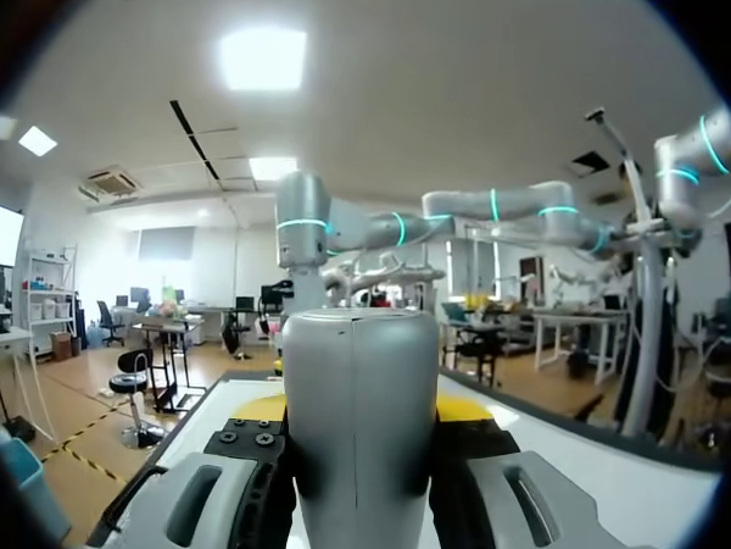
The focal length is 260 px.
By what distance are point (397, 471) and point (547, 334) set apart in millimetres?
4917

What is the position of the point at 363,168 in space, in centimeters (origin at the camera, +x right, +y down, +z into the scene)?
(-2.5, -138.8, 320.1)

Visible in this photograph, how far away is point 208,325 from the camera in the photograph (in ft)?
13.754

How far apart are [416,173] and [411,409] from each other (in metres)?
3.584

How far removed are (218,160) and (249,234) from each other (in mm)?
2018

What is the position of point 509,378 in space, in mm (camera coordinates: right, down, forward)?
(1697, 1205, 2509)

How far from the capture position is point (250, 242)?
175.61 inches

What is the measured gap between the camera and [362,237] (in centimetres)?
56.0

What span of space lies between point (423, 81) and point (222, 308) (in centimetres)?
452.5

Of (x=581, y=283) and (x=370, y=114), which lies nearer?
(x=370, y=114)

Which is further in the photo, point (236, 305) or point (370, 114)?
point (236, 305)

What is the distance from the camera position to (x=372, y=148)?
269.4 cm

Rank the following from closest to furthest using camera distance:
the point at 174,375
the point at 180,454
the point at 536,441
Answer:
the point at 180,454
the point at 536,441
the point at 174,375

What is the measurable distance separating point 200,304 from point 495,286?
5666mm

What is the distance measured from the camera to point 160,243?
384.1 centimetres

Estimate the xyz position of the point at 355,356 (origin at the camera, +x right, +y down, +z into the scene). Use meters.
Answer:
(-0.003, 0.022, 0.067)

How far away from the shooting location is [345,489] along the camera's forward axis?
0.063 m

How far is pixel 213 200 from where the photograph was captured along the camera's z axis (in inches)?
137.46

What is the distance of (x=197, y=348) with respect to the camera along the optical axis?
3.832 meters

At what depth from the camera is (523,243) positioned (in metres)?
4.424

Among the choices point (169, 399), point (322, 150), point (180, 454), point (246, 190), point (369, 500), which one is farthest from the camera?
point (246, 190)

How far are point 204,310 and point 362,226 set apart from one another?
4.599 metres
